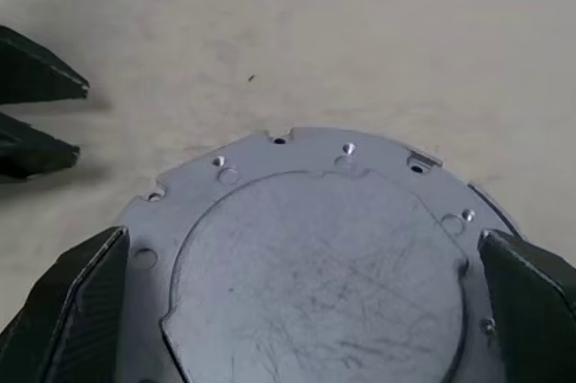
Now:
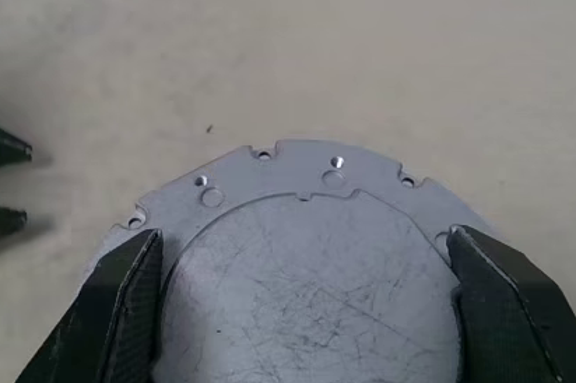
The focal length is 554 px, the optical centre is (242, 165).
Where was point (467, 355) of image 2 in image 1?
on the gripper
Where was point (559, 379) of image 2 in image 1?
on the gripper
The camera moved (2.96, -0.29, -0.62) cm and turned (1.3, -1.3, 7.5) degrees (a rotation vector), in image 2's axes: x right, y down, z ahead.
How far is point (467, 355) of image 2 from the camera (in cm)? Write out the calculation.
Same point in image 1: it moves with the camera, so can't triangulate
Depth ≈ 9.1 cm
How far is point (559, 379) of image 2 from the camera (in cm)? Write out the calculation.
Same point in image 1: it moves with the camera, so can't triangulate
Depth ≈ 6.5 cm
